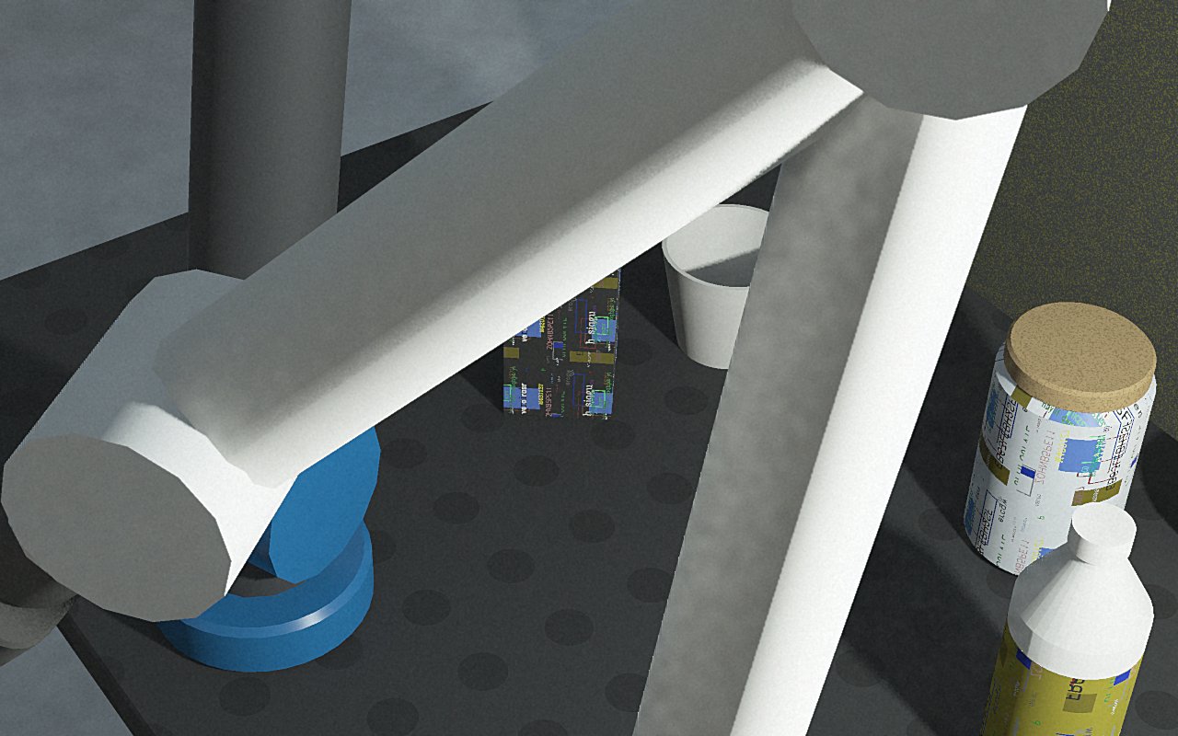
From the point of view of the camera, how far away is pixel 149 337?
60.9cm

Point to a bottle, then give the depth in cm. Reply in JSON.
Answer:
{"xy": [1072, 635], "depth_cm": 99.2}

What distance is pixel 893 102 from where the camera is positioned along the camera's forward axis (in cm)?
48.8

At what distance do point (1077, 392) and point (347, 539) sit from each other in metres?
0.40

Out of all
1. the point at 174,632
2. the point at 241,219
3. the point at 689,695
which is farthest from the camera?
the point at 174,632

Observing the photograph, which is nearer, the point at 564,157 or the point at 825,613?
the point at 564,157

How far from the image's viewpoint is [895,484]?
4.127ft

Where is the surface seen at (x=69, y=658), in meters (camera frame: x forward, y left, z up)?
(1.926, 0.481, -0.269)

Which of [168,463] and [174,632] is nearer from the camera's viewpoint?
[168,463]

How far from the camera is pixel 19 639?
0.71 metres

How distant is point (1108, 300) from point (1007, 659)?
1.841 feet

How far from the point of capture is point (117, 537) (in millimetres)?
599

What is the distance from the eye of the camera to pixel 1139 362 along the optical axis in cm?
112.5

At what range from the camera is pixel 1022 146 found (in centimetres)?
154.4

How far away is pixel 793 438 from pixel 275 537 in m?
0.53

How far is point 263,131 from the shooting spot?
96.9 cm

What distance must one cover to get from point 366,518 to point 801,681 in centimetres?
60.3

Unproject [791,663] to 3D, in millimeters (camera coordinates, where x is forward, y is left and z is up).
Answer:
(642, -62, -91)
